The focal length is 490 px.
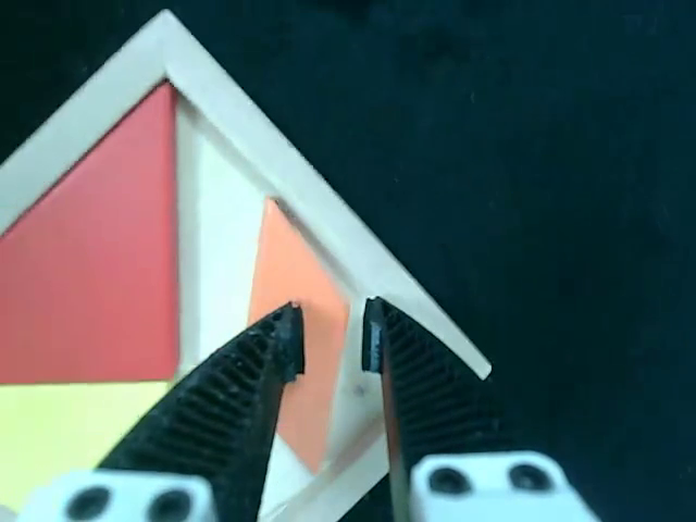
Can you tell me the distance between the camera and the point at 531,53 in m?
0.133

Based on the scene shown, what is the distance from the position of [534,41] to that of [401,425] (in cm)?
10.6

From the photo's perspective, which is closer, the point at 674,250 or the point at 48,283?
the point at 48,283

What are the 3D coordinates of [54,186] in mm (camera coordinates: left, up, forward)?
(67, 16, 116)

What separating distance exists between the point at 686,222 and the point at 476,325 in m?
0.073

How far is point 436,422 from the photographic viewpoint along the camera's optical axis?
0.292ft

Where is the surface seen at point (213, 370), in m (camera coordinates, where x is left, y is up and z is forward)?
(0.026, -0.024, 0.102)

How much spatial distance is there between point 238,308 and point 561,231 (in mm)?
94

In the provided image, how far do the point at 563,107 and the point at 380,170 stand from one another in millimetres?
55

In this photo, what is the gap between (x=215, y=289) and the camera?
128 millimetres

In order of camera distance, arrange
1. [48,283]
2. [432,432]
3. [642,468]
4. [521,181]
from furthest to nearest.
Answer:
[642,468]
[521,181]
[48,283]
[432,432]

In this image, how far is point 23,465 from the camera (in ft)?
0.409

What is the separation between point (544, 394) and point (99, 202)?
0.137 meters

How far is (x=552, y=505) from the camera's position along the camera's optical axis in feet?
0.235

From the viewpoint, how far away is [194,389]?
0.097m

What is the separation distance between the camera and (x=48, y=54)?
113mm

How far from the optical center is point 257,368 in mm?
104

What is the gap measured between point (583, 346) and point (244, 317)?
0.103m

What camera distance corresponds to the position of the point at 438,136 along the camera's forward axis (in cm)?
13.2

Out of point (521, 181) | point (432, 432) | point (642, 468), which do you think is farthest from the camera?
point (642, 468)

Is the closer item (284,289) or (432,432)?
(432,432)

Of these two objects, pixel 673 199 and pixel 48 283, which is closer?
pixel 48 283

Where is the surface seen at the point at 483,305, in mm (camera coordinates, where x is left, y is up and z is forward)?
(-41, -15, 144)
